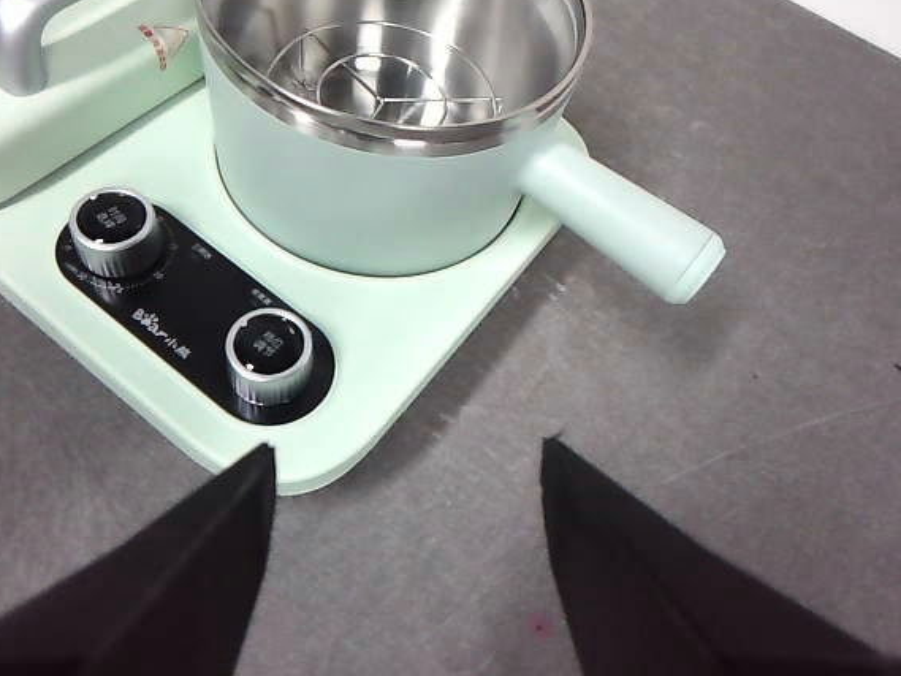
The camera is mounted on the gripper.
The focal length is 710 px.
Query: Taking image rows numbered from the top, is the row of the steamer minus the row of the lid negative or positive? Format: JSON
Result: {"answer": "positive"}
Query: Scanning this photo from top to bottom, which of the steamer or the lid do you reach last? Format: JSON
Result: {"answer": "the steamer"}
